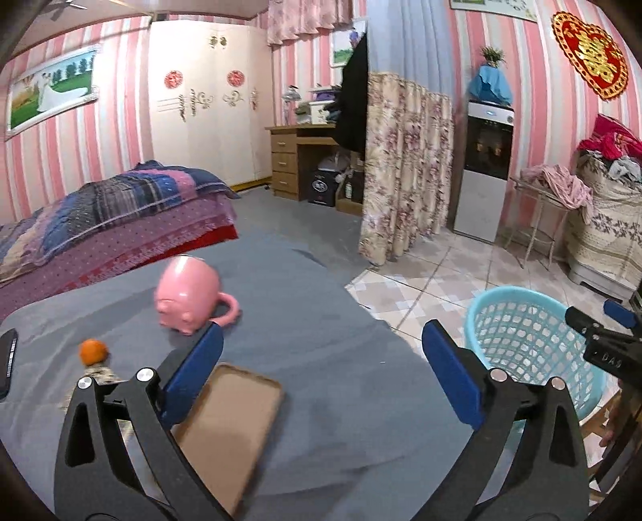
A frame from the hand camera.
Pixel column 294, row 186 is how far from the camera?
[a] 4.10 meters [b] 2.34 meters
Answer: [b]
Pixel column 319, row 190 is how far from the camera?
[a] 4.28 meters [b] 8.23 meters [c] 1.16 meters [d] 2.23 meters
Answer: [d]
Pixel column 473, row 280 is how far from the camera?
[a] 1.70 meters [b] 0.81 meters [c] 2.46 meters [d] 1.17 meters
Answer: [d]
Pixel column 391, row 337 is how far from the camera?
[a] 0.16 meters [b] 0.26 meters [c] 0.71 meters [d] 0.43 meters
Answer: [b]
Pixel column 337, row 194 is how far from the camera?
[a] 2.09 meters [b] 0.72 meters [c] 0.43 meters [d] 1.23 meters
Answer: [a]
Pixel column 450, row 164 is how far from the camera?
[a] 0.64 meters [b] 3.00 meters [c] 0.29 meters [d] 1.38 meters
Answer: [d]
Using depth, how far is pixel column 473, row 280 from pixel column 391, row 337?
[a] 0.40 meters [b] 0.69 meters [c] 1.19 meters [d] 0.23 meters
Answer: [c]
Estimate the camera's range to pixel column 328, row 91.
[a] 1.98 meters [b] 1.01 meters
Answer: [a]
